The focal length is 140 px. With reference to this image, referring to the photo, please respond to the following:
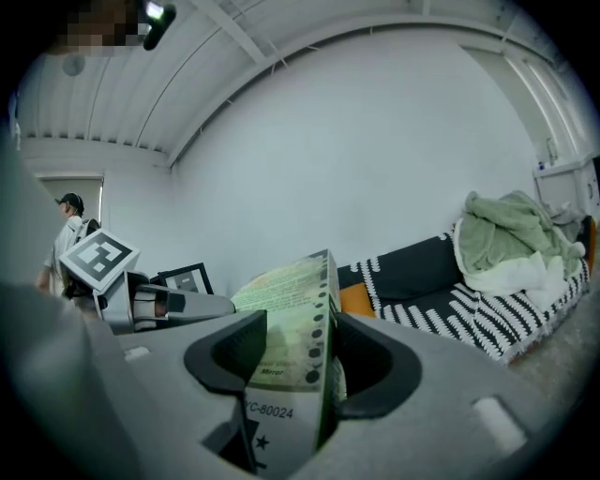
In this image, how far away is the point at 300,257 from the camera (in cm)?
103.7

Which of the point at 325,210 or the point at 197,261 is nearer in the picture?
the point at 325,210

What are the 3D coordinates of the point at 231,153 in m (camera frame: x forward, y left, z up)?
(1.210, 0.703, 0.881)

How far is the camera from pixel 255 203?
114.1cm

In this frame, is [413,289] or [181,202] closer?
[413,289]

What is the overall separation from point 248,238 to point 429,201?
137.1cm

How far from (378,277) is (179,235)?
2400mm

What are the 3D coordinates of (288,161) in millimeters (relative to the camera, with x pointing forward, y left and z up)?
(998, 98, 604)

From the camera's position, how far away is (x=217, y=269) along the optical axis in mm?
1399

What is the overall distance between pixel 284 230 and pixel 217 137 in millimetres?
1416

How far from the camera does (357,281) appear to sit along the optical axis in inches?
32.10

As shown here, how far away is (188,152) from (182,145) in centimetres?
14.7

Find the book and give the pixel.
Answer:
(291, 280)

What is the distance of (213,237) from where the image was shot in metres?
1.39

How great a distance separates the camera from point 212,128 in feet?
4.30

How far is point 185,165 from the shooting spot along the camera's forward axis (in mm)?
1565

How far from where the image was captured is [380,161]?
769 mm

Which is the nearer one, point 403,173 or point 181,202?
point 403,173
